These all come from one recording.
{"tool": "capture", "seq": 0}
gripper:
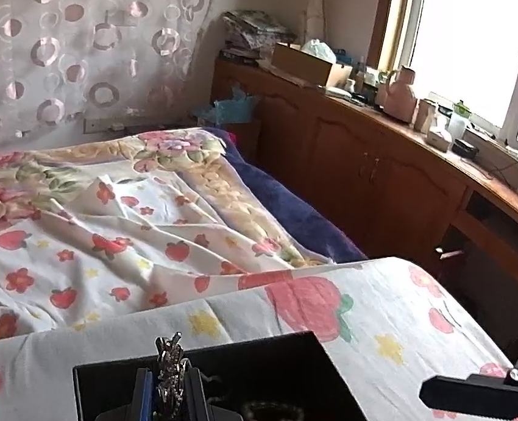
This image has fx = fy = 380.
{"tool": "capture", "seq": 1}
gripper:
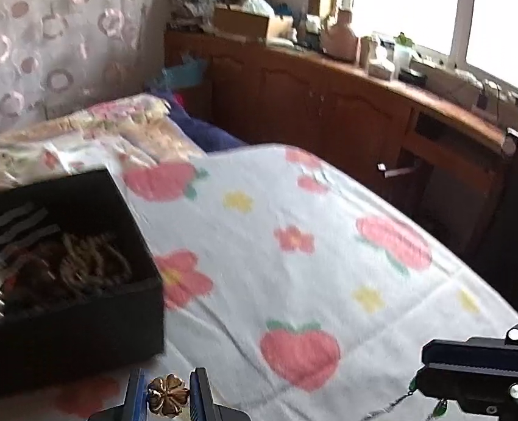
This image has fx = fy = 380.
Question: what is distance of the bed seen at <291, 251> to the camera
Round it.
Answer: 1 foot

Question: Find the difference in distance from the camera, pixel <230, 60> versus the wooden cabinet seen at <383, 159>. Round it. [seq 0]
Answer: 2 feet

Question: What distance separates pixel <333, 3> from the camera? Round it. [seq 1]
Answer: 6 feet

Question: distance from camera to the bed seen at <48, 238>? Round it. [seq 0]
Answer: 2 feet

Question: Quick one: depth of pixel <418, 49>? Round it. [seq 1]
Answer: 5 feet

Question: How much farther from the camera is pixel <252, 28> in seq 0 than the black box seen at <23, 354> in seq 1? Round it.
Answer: 6 feet

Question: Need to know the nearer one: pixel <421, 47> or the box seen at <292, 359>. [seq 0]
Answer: the box seen at <292, 359>

